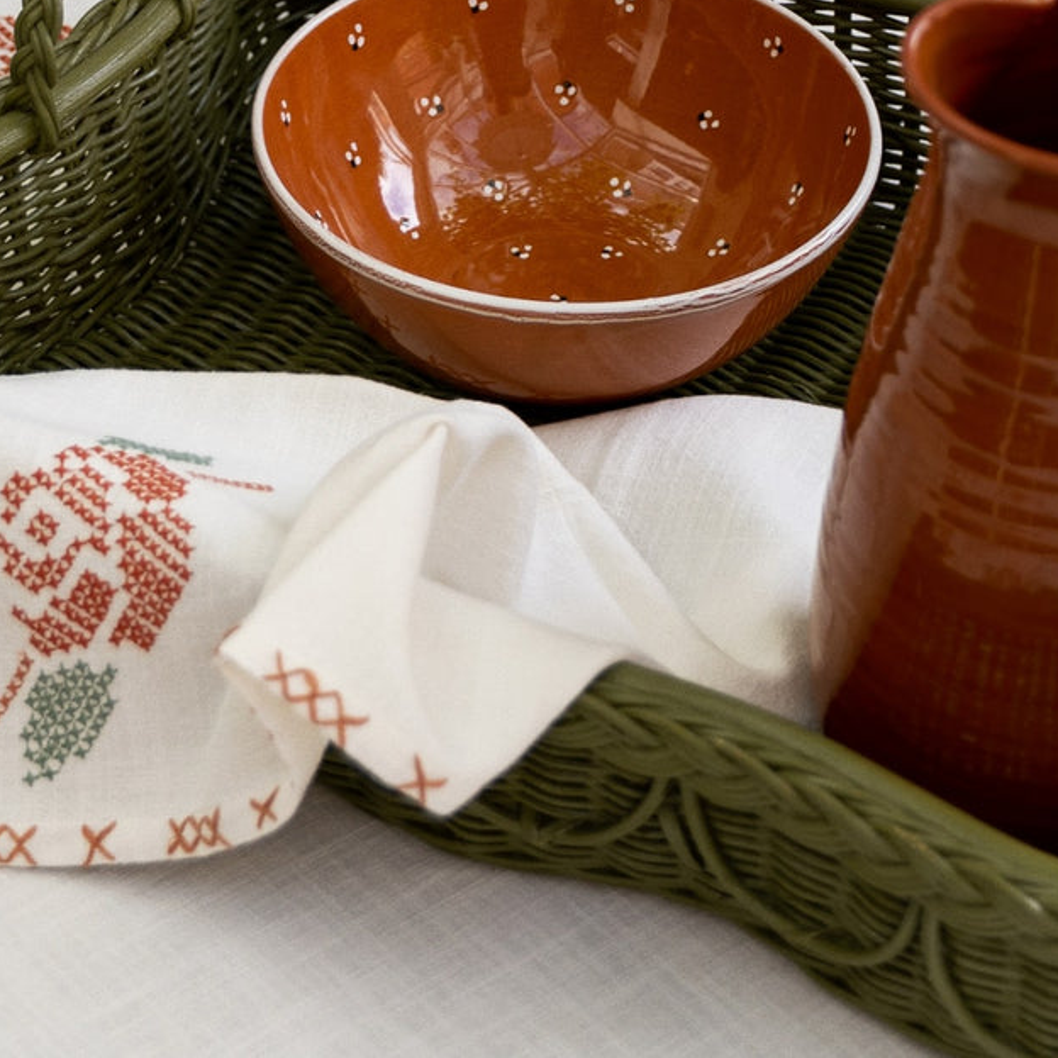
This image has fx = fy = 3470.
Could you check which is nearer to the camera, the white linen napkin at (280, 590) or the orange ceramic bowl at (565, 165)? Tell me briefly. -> It looks like the white linen napkin is nearer.
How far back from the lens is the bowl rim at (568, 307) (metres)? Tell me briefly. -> 1.20 m.
